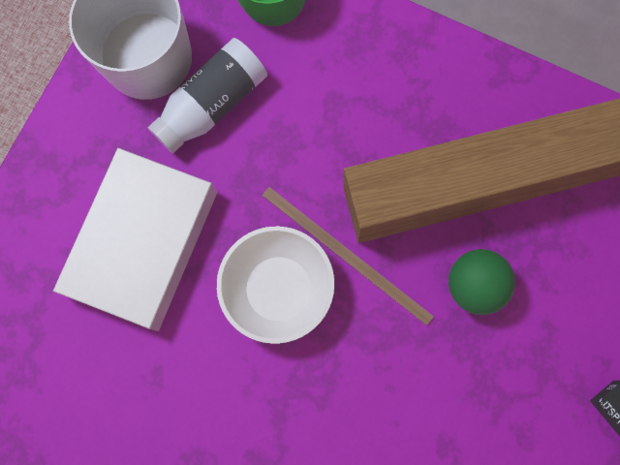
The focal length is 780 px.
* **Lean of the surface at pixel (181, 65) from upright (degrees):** 4 deg
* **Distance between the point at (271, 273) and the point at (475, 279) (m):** 0.170 metres
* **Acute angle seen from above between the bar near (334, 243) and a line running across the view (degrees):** 39 deg
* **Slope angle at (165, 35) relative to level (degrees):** 0 deg
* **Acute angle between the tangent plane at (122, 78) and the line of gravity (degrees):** 3 deg
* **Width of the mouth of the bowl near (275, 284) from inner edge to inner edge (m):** 0.087 metres
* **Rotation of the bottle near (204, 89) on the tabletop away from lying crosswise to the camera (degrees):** 45 deg
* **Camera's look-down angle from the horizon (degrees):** 79 deg
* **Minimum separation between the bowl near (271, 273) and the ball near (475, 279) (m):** 0.094 metres
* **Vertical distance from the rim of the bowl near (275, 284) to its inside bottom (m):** 0.033 metres
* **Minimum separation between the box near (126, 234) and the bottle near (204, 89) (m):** 0.014 metres
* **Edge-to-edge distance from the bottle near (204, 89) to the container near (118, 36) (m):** 0.010 metres
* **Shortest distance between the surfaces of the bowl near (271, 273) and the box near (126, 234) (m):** 0.034 metres
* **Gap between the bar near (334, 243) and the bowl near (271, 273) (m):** 0.020 metres
